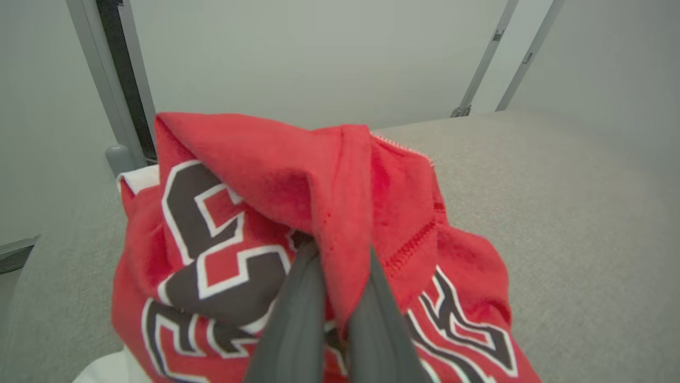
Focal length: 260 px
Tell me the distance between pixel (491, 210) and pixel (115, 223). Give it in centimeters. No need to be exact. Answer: 35
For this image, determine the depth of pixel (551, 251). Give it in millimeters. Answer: 236
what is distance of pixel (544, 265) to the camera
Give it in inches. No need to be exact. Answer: 9
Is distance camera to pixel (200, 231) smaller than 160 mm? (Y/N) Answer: Y
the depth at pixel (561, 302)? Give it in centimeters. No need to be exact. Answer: 20
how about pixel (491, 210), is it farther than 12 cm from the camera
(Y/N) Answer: Y
